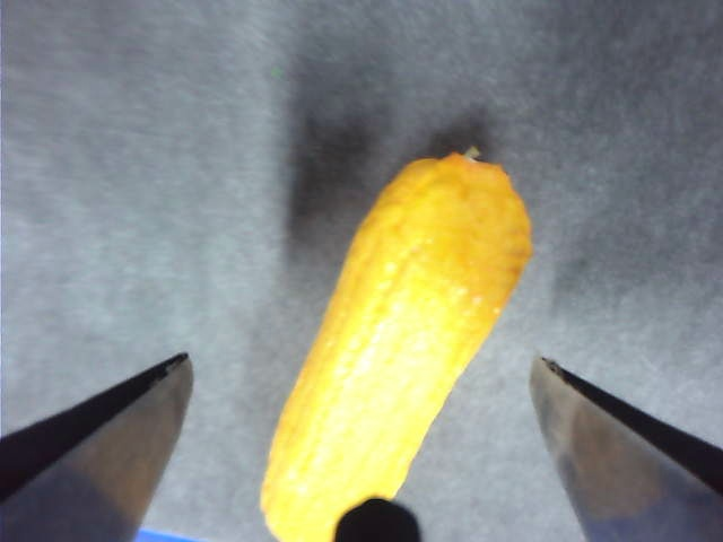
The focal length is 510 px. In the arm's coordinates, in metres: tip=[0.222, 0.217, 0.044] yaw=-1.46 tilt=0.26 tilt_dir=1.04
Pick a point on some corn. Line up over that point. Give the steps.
Corn: pixel (400, 346)
Going straight down, the gripper lands at: (370, 367)
Gap right in the image ≈ 0.009 m
Gap up in the image ≈ 0.009 m
Image right, in the arm's axes = (cos(yaw), sin(yaw)) = (cos(-1.46), sin(-1.46)) = (0.111, -0.994)
Image up, in the arm's axes = (-sin(yaw), cos(yaw)) = (0.994, 0.111)
Move = gap right × image right + gap up × image up = 0.009 × (0.111, -0.994) + 0.009 × (0.994, 0.111) = (0.010, -0.008) m
Goal = tip + move = (0.222, 0.217) + (0.010, -0.008) = (0.232, 0.209) m
Length of the move = √(0.010² + (-0.008)²) = 0.013 m
Lined up before moving (within 0.02 m)? 0.013 < 0.02, so yes
